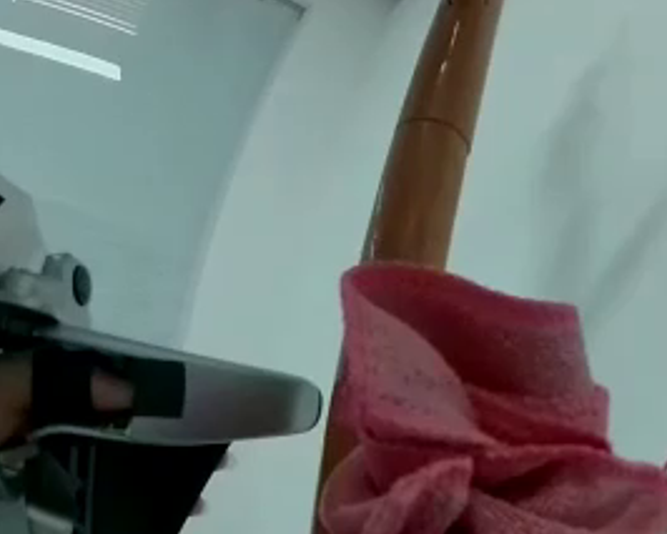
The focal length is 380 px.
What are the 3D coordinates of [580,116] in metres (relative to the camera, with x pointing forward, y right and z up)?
(0.397, 0.278, 0.201)

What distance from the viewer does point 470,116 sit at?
0.514ft

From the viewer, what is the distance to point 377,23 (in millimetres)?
1419

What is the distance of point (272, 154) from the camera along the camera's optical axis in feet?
3.968

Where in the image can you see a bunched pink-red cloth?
[477, 465]

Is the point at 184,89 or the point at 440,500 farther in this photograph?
the point at 184,89

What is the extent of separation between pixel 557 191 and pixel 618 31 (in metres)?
0.254

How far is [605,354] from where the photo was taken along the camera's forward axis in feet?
0.872

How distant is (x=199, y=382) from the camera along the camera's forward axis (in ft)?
0.451

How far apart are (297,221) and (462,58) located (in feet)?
3.316

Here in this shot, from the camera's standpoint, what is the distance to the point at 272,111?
49.00 inches

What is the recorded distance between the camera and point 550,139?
0.430m

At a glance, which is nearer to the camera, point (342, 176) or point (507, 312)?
point (507, 312)

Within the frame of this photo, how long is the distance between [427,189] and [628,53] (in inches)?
17.31

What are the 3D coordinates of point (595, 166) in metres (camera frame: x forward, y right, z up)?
(0.350, 0.268, 0.125)

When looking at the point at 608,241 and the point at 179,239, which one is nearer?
the point at 608,241

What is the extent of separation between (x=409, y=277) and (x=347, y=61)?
144.0 cm

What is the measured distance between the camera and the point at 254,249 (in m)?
1.119
